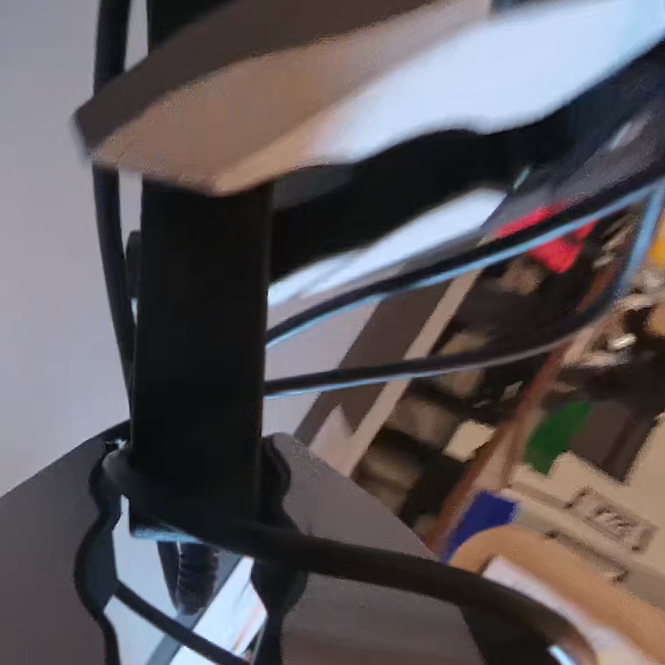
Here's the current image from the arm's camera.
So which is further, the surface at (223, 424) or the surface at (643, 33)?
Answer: surface at (643, 33)
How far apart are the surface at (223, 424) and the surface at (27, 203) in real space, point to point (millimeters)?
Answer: 161
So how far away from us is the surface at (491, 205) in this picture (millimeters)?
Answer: 174
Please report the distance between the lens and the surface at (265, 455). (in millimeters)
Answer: 120
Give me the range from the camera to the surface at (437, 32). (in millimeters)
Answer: 98
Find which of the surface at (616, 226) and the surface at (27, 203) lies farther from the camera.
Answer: surface at (616, 226)
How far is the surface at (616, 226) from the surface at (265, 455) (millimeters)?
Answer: 2211
